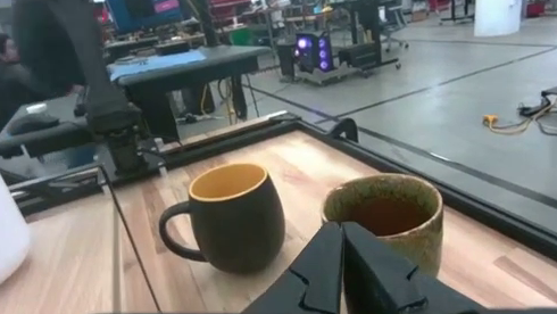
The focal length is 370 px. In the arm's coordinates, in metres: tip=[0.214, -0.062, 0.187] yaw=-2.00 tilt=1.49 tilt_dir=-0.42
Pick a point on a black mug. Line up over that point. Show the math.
Black mug: pixel (232, 207)
Going straight down, the gripper lands: below the image
Offset right in the image ≈ -0.095 m
Offset up in the image ≈ 0.228 m
Image right, in the arm's axes = (cos(yaw), sin(yaw)) = (cos(-2.00), sin(-2.00)) = (-0.416, -0.909)
Image up, in the arm's axes = (-sin(yaw), cos(yaw)) = (0.909, -0.416)
Move = offset right × image right + offset up × image up = -0.095 × (-0.416, -0.909) + 0.228 × (0.909, -0.416) = (0.247, -0.008) m
New position = tip + move = (0.214, -0.062) + (0.247, -0.008) = (0.461, -0.070) m
Distance to move = √(0.247² + (-0.008)²) = 0.247 m
Already lined up (within 0.02 m)? 0.247 ≥ 0.02, so no
